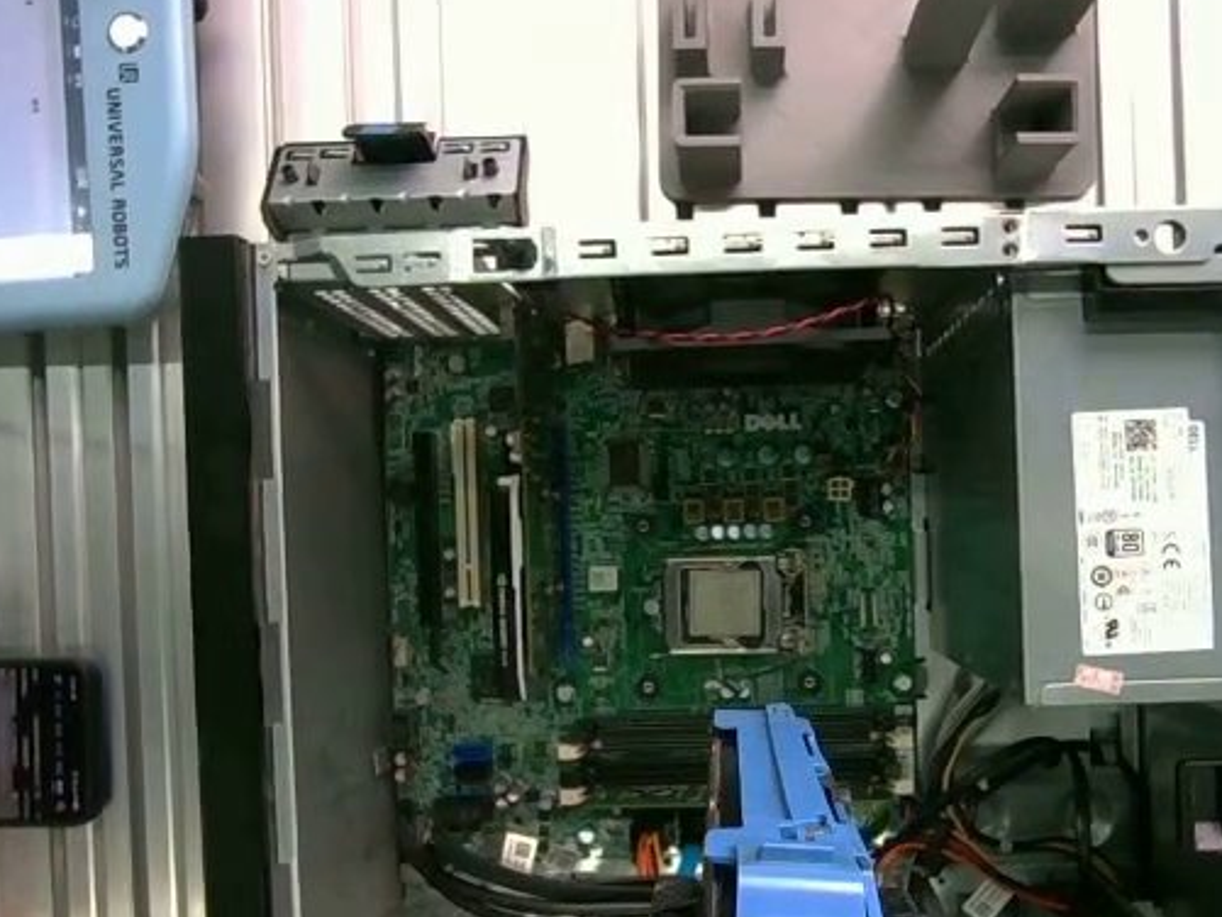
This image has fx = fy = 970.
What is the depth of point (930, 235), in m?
0.290
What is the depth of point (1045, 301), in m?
0.305
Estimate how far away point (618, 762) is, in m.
0.439
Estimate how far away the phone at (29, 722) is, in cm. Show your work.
True size ≈ 8.0 cm
Opposite edges: (29, 657), (29, 825)
Size in the image = 825 - 657 = 168 px
Distance = focal length × true size / size in the image = 970 × 8.0 / 168 = 46.2 cm
